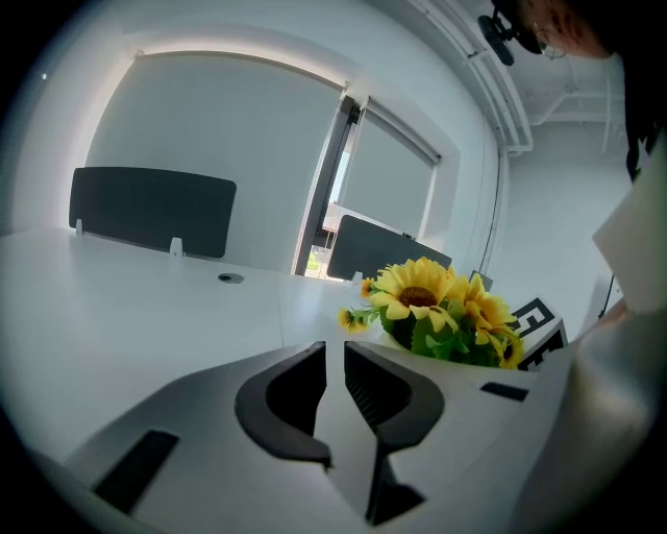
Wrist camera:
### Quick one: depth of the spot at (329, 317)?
approx. 0.324 m

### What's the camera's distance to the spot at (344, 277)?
approx. 0.589 m

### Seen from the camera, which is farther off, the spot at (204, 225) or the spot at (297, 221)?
the spot at (297, 221)

